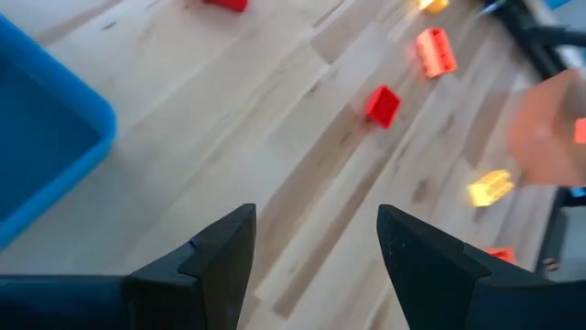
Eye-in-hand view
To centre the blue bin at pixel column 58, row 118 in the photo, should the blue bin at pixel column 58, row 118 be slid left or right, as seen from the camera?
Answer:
Right
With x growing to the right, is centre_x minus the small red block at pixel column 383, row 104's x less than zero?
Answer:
Yes
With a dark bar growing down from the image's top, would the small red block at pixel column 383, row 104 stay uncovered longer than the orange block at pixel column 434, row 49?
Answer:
Yes
